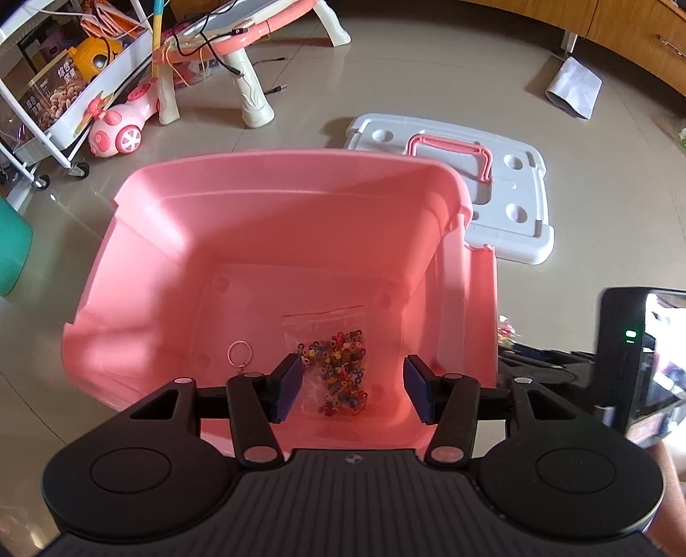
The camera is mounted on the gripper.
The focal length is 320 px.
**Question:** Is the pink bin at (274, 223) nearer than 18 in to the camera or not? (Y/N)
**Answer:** Y

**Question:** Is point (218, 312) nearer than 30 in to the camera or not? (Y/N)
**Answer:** Y

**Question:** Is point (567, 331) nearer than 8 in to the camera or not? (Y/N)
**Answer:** N

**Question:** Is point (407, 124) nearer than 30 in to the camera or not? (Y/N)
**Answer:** Y

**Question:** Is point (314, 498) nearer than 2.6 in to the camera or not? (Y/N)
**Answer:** Y

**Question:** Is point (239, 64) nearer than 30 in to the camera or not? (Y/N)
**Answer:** Y

